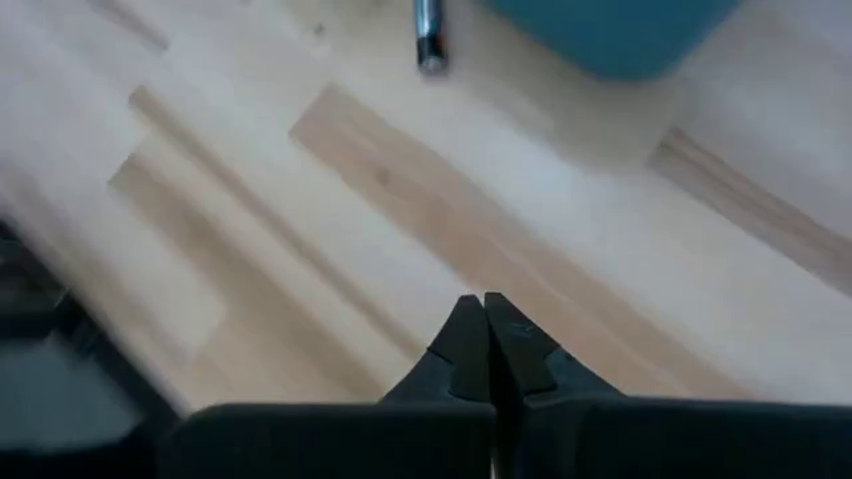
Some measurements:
Give the vertical distance between the gripper's pointing direction and the teal plastic bin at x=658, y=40 in the hand-mounted camera view. Give it in centimeters. -> 7.0 centimeters up
In which direction and by how much should the end effector translate sideways to align with the silver-and-black battery, in centimeters? -> 0.9 centimeters to the left
Give me the range from the camera to the teal plastic bin. Give it in centimeters. -> 16.1 centimeters
For alignment with the teal plastic bin, would you move the gripper left or right? -> right
Along the gripper's own up/down axis, how far is the silver-and-black battery from the gripper's pointing line, in centimeters? -> 6.5 centimeters up
What is the projected distance from the fingertips to the silver-and-black battery along the approach direction, in centimeters? -> 13.6 centimeters
